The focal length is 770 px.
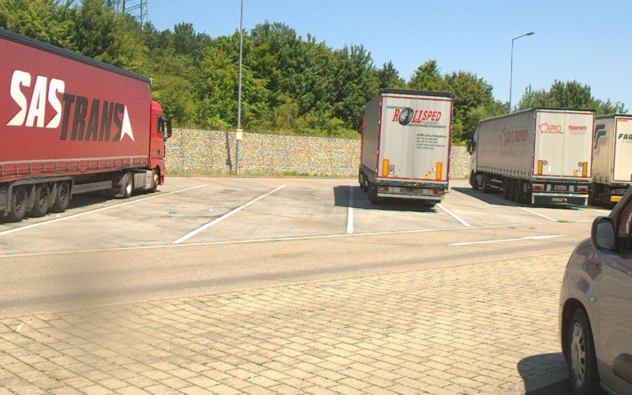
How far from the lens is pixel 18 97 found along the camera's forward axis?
57.5ft

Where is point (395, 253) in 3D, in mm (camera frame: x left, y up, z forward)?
(-1455, -975, 14045)

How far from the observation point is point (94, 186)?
2566cm

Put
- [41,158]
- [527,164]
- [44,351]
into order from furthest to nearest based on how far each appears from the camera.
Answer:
[527,164] → [41,158] → [44,351]

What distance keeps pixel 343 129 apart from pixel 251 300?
50596mm

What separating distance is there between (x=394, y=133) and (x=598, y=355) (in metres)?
21.8

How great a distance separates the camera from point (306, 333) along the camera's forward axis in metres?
6.62

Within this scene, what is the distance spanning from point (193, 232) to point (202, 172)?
2986 centimetres

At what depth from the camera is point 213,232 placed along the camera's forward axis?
1769cm

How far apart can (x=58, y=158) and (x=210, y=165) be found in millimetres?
27703

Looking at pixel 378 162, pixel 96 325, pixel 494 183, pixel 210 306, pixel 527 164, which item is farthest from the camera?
pixel 494 183

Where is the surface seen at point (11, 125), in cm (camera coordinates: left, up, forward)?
(661, 151, 1723)

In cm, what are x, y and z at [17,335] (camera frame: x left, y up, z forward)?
(240, -105, 643)

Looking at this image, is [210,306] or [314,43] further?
[314,43]

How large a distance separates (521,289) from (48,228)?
11.5 m

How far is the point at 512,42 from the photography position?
67.7 metres

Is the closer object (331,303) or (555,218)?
(331,303)

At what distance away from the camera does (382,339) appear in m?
6.52

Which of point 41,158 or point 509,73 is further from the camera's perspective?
point 509,73

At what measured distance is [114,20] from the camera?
45552 millimetres

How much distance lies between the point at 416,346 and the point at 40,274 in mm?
6480

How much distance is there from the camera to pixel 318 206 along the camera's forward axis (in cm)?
2684

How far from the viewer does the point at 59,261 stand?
12.5 metres
